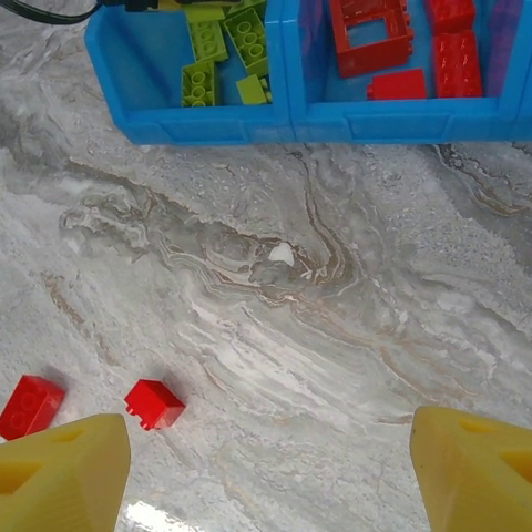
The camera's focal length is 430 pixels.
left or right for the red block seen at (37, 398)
left
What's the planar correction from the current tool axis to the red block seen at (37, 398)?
left 0.18 meters, down 0.17 meters
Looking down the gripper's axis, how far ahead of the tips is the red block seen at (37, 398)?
0.20 meters
